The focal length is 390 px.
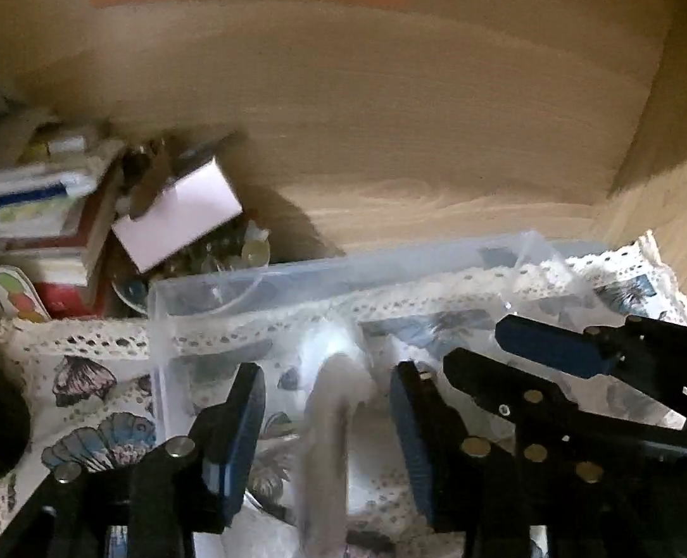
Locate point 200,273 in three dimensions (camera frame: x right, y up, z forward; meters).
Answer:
(-0.086, 0.003, 0.224)

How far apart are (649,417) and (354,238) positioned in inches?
12.07

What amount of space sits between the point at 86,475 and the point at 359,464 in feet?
0.509

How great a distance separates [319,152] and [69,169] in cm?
17.8

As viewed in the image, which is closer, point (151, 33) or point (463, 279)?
point (151, 33)

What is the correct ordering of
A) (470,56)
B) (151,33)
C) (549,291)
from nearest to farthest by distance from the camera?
(151,33), (470,56), (549,291)

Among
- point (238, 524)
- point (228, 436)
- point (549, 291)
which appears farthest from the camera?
point (549, 291)

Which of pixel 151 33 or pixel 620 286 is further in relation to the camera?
pixel 620 286

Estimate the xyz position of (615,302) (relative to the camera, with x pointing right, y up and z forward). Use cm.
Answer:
(27.7, -2.4, 32.6)

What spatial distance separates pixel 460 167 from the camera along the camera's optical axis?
32.1 cm

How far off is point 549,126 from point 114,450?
421mm

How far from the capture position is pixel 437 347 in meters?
0.265

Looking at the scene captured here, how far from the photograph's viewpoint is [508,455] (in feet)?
0.244

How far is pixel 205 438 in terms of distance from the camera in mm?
84

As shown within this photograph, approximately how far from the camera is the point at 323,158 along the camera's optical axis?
283mm

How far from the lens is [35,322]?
0.163 m

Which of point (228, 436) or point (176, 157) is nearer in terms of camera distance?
point (228, 436)

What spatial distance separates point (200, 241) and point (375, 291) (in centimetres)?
11.9

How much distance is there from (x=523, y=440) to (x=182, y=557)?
3.84 inches

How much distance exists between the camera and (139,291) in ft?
0.676

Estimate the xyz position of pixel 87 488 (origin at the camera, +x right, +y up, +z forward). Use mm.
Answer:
(-55, -46, 62)

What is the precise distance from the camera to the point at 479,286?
30.2 centimetres

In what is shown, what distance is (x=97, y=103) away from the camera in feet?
0.655
